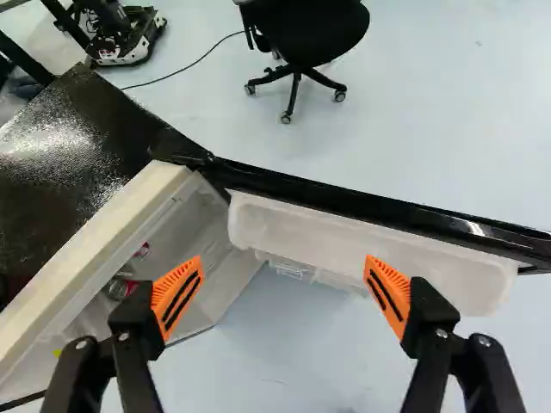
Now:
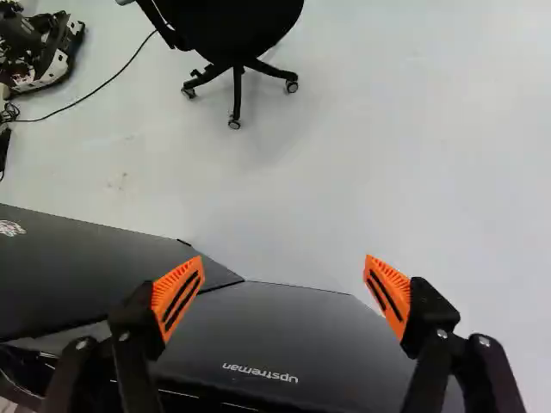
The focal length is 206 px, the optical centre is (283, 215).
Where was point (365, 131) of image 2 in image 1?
[400, 141]
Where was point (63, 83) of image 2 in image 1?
[140, 65]
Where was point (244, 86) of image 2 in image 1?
[299, 90]
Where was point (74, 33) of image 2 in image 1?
[157, 26]
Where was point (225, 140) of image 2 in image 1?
[275, 131]
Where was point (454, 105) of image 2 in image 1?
[481, 132]
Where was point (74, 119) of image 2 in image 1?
[146, 95]
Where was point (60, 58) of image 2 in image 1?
[144, 43]
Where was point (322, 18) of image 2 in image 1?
[373, 46]
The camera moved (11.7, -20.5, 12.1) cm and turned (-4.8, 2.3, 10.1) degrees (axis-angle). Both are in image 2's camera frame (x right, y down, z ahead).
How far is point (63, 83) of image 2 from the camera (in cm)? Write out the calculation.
Same point in image 1: (140, 65)
Lens distortion: too large to triangulate
Estimated depth ~ 140.8 cm
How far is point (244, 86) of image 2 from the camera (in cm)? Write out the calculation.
Same point in image 1: (299, 90)
Lens distortion: small
Without the rotation = (299, 90) rotated by (4.8, -2.3, -10.1) degrees = (266, 65)
Parallax in x = 266 - 244 = 22 px
Pixels from centre = 266 - 283 = -17 px
Depth = (focal length * move right - pixels from centre * move ahead) / parallax = (206 * 11.7 - (-17) * 12.1) / 22 = (2410.2 - (-205.7)) / 22 = 2615.9 / 22 = 118.9 cm
